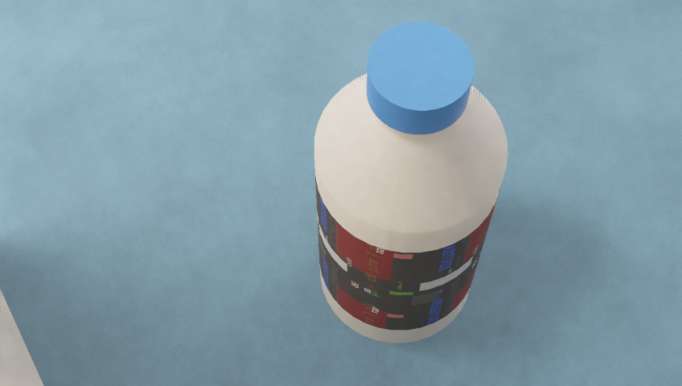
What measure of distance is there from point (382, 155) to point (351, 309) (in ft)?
0.33

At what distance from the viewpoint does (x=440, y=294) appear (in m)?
0.36

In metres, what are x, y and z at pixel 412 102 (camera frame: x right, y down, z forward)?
(0.020, -0.025, 0.276)

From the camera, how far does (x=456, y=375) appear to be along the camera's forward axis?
15.44 inches

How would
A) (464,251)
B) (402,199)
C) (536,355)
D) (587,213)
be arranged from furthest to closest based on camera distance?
(587,213), (536,355), (464,251), (402,199)

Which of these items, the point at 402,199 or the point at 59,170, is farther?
the point at 59,170

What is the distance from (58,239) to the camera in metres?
0.42

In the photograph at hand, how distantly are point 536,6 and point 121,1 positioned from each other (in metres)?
0.20

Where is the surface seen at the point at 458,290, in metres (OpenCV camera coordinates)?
(0.043, 0.036, 0.370)

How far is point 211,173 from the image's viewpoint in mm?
434

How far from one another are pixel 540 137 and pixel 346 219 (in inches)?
6.08

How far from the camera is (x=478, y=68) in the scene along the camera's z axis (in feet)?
1.50

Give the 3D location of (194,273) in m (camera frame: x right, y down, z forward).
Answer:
(-0.060, 0.033, 0.412)

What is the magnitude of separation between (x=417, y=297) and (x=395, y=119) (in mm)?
94

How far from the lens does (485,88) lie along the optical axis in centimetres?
45.3

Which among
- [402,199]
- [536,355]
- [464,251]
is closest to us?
[402,199]

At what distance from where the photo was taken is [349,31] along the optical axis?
0.47 m

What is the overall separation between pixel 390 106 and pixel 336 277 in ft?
0.35

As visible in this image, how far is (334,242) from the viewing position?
34.3 centimetres

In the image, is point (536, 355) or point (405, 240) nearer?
point (405, 240)

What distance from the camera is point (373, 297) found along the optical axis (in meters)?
0.36

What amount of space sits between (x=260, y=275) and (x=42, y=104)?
0.13 meters
